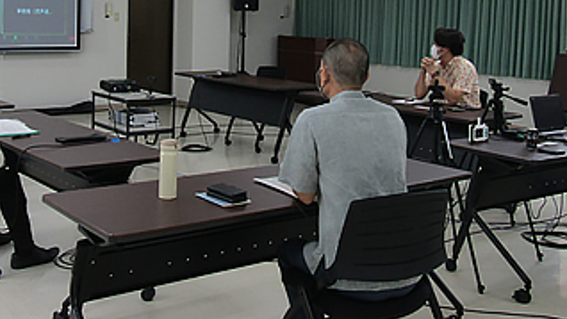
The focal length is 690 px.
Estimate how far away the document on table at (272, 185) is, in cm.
282.8
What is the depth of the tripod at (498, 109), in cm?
415.4
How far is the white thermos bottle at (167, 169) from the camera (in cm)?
260.5
